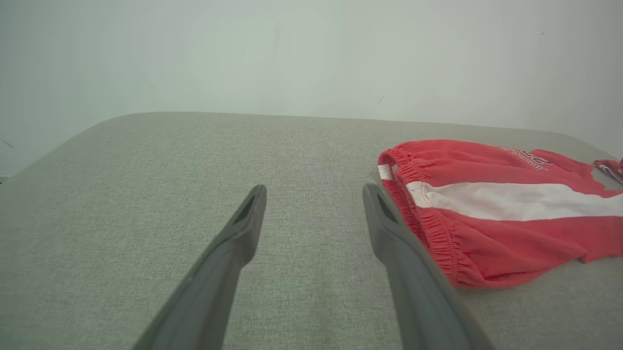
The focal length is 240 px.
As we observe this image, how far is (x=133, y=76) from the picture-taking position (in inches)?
22.06

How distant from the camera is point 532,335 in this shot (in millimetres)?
167

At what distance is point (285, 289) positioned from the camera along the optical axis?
0.590 feet

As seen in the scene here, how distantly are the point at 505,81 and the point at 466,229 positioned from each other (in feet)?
2.228

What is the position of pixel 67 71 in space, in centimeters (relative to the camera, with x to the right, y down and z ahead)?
(-59.9, -28.1, 53.9)

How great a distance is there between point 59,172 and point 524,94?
39.99 inches

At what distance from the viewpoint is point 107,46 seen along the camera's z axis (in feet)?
1.708

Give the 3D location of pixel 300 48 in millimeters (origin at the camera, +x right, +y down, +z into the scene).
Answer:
(-28, -326, 553)

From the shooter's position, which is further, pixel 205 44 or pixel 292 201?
pixel 205 44

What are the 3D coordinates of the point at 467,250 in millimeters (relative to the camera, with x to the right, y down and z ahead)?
(116, 49, 173)

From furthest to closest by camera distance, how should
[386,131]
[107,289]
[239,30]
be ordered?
[239,30] → [386,131] → [107,289]

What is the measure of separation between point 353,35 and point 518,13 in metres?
0.402

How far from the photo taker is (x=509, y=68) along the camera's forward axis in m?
0.599

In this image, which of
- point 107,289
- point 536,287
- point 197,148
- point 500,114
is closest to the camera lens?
point 107,289

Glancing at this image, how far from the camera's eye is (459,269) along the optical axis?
6.56 inches

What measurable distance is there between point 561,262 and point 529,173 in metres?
0.090

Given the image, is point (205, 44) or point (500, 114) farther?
point (500, 114)

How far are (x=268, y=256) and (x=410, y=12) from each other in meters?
0.616

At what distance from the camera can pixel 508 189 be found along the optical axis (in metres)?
0.226

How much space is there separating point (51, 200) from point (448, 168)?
1.321ft

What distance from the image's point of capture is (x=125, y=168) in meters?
0.280

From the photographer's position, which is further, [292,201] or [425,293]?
[292,201]

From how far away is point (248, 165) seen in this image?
0.293 m
